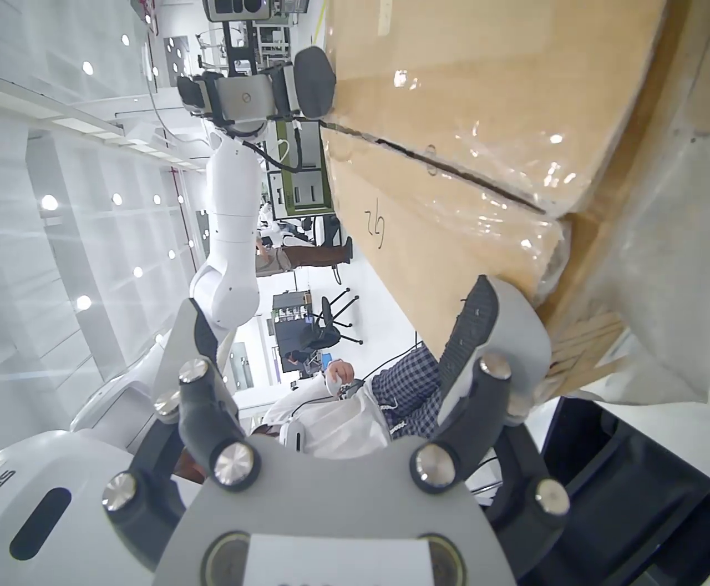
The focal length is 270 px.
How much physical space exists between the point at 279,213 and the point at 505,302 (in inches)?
80.16

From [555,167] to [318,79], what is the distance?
0.249m

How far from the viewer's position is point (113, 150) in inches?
179.74

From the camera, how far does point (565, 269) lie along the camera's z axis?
3.21 inches

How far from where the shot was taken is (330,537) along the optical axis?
1.76 inches

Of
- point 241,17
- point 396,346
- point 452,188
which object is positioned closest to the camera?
point 452,188

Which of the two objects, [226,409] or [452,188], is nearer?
[226,409]

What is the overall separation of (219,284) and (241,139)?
0.792ft

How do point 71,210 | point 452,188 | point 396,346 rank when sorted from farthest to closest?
point 71,210
point 396,346
point 452,188

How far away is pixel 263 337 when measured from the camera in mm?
5762

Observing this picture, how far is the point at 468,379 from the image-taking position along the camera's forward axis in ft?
0.246

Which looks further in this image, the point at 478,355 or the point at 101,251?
the point at 101,251

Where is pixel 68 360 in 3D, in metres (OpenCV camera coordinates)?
(-4.150, 1.190, 3.664)

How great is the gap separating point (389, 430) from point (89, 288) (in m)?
5.361

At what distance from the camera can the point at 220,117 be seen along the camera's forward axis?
257mm

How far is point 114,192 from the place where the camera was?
4584 mm

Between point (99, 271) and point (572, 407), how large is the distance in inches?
233.11

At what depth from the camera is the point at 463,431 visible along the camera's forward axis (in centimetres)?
6.1

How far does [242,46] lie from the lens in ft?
0.965

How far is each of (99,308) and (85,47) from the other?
13.617ft

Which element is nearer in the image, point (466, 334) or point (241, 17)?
point (466, 334)

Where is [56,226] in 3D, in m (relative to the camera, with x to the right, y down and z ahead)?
(-4.179, -0.790, 3.518)

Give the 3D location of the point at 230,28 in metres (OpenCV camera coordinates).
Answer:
(-0.133, -0.293, 0.283)
